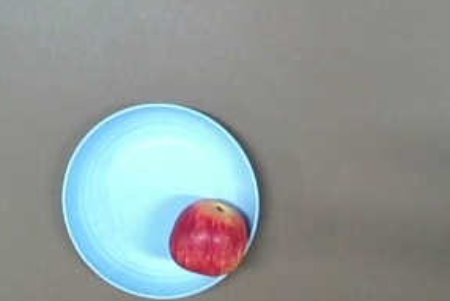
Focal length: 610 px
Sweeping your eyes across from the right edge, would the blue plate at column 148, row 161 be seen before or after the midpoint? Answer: after
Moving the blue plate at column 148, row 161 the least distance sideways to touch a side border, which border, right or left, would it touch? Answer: left
